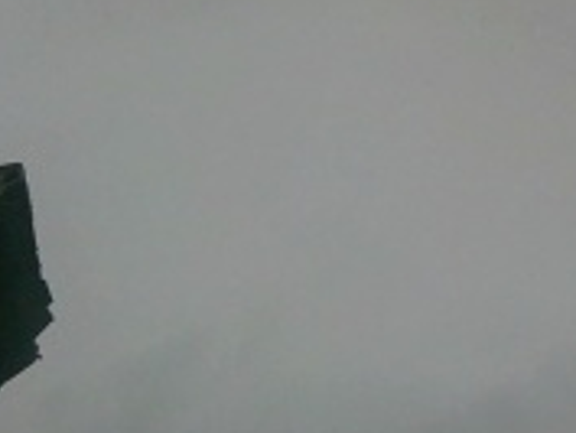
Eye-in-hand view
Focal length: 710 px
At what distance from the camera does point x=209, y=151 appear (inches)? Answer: approx. 9.0 in
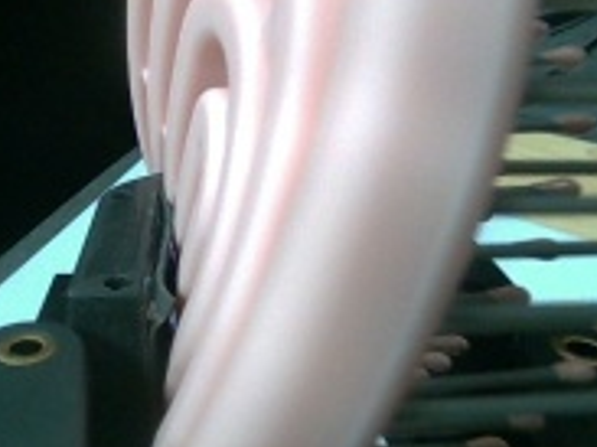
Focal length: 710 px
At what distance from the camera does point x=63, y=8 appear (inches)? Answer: approx. 45.3 in
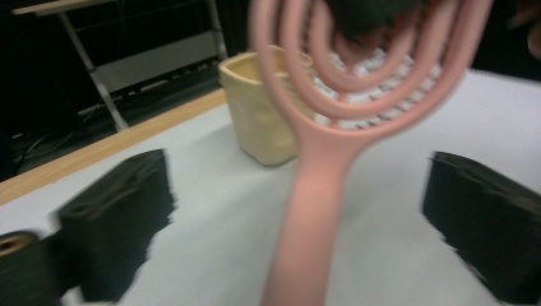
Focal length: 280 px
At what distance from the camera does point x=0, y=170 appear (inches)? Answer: approx. 52.1 in
